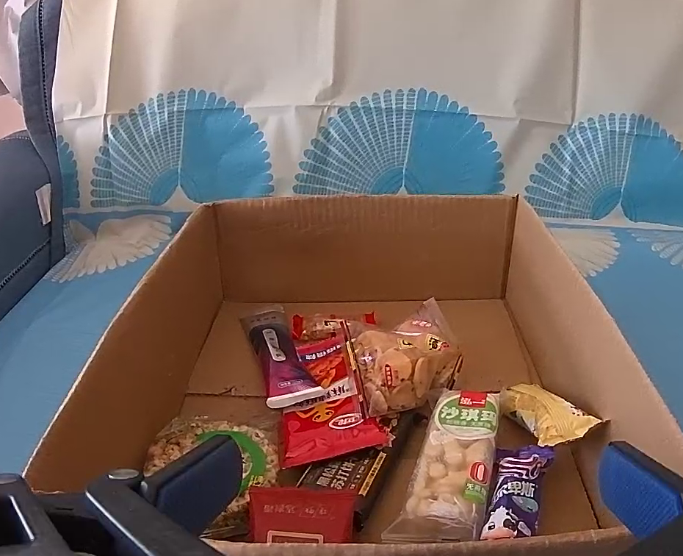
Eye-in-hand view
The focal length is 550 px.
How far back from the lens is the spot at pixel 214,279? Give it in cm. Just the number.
48.7

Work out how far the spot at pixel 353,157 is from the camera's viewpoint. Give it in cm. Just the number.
69.1

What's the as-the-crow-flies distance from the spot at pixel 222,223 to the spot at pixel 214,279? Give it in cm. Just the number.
5.0

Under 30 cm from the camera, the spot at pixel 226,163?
No

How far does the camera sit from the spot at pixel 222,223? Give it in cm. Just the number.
47.8

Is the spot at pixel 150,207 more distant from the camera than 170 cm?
No

